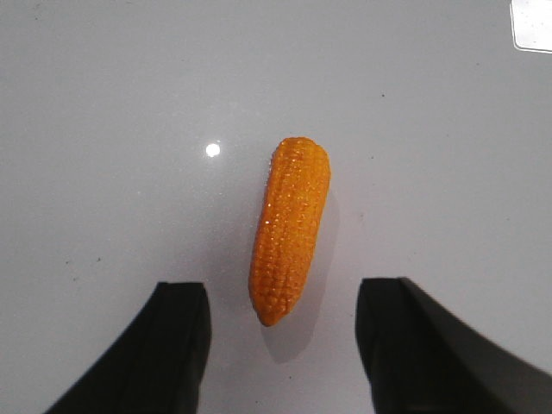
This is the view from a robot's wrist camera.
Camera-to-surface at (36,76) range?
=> around 40 cm
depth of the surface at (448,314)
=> around 9 cm
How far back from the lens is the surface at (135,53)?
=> around 40 cm
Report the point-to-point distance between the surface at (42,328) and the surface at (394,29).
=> around 39 cm
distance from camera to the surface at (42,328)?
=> around 30 cm
